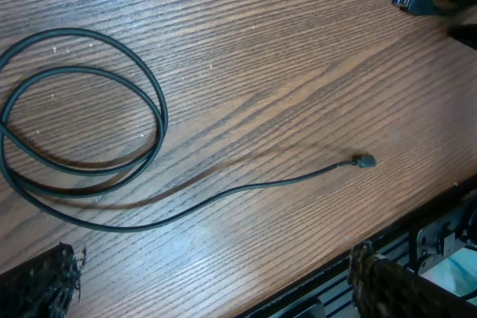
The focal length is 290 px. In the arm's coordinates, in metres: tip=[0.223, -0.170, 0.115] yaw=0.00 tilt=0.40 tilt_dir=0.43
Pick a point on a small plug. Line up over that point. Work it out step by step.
Small plug: pixel (366, 161)
Going straight down, the gripper lands at: (155, 159)
Offset right in the image ~ 0.202 m
Offset up in the image ~ -0.022 m
Image right, in the arm's axes = (cos(yaw), sin(yaw)) = (cos(0.00), sin(0.00)) = (1.000, 0.000)
Image up, in the arm's axes = (-sin(yaw), cos(yaw)) = (0.000, 1.000)
Move = offset right * image right + offset up * image up = 0.202 * (1.000, 0.000) + (-0.022) * (0.000, 1.000) = (0.202, -0.022) m
Target = tip + move = (0.223, -0.170) + (0.202, -0.022) = (0.425, -0.192) m
Distance to move = sqrt(0.202**2 + (-0.022)**2) = 0.203 m
Lined up before moving (within 0.02 m)? 0.203 >= 0.02, so no
